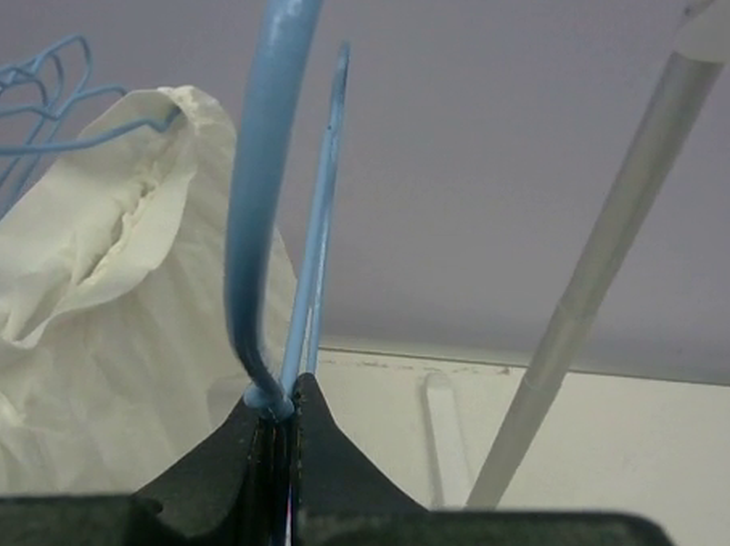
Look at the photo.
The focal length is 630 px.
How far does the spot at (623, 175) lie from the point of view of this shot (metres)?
0.303 m
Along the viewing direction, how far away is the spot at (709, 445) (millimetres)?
706 mm
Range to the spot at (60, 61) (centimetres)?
51.8 cm
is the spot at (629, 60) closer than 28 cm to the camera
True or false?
false
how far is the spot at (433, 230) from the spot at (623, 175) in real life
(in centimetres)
36.0 cm
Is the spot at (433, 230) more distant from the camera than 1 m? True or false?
false
